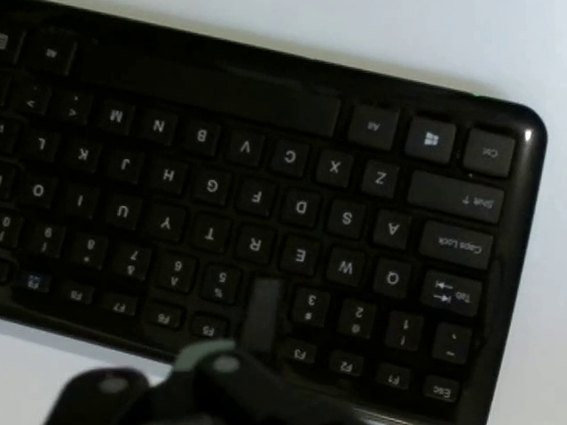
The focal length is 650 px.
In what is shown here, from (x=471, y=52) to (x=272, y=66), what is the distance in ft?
0.279

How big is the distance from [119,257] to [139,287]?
15mm

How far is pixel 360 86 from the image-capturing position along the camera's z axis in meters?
0.271

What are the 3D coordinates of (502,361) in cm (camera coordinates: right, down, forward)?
(9.2, 6.3, 26.6)

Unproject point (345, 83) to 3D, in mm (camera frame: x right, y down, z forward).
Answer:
(26, -53, 272)

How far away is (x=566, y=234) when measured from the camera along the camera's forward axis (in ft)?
0.874

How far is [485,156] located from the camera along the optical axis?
0.842 ft

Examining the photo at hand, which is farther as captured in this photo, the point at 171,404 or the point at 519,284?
the point at 519,284

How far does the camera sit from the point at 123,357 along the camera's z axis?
0.288m

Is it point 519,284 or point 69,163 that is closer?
point 519,284

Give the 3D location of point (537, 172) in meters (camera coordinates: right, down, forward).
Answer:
(0.102, -0.016, 0.256)

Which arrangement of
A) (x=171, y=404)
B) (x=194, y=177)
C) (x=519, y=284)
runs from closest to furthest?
(x=171, y=404)
(x=519, y=284)
(x=194, y=177)

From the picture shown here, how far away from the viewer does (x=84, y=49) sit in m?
0.289

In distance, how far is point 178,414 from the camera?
0.365 ft

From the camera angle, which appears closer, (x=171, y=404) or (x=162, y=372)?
(x=171, y=404)

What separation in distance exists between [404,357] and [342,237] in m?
0.053

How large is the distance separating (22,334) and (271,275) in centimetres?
12.0

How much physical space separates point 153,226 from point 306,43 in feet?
0.340

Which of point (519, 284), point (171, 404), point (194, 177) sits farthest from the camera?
point (194, 177)

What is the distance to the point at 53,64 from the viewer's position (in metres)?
0.286

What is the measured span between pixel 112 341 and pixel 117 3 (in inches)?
5.93

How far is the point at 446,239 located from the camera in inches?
10.00

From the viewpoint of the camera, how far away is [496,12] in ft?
0.911
